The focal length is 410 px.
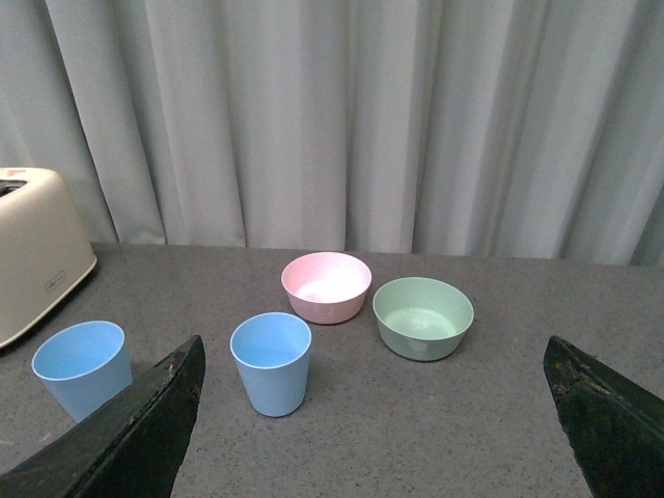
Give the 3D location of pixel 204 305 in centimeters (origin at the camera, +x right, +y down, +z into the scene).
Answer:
(-17.8, 7.2, 57.7)

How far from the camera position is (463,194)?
0.659 meters

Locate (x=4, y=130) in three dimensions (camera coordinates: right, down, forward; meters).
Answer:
(-0.496, -0.187, 0.619)

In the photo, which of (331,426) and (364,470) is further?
(331,426)

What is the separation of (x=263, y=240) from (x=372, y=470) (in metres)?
0.448

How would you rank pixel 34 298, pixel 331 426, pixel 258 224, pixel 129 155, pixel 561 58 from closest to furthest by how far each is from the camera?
pixel 331 426 < pixel 34 298 < pixel 561 58 < pixel 129 155 < pixel 258 224

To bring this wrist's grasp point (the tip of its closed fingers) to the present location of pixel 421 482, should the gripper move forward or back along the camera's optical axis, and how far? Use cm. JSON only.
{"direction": "forward", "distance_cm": 25.7}

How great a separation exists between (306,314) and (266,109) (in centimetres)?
29.9

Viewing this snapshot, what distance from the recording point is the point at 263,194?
0.674 meters

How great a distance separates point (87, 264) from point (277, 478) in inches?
17.71

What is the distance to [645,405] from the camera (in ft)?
0.242

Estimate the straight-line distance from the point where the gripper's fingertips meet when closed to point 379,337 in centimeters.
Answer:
42.9

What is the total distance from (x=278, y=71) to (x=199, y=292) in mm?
331

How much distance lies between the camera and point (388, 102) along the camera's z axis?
578 mm

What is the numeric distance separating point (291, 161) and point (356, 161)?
105 mm

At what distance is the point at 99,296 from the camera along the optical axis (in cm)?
59.9

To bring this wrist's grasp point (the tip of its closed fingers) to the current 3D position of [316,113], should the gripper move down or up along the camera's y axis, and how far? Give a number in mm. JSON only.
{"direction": "up", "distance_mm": 219}

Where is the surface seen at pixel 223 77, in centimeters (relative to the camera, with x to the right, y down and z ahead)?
(-15.3, -24.8, 57.6)

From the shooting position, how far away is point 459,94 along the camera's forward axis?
1.956ft

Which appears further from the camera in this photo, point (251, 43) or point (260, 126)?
point (260, 126)

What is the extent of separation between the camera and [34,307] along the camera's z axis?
0.524m

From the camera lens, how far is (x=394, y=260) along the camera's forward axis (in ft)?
2.240

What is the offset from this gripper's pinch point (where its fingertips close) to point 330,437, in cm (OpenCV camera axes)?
(-1.0, 15.4, 29.6)

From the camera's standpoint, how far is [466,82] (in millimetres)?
582

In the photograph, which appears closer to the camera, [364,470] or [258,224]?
[364,470]

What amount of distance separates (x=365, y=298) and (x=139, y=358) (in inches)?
11.87

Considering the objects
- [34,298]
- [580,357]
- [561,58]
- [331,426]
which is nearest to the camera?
[580,357]
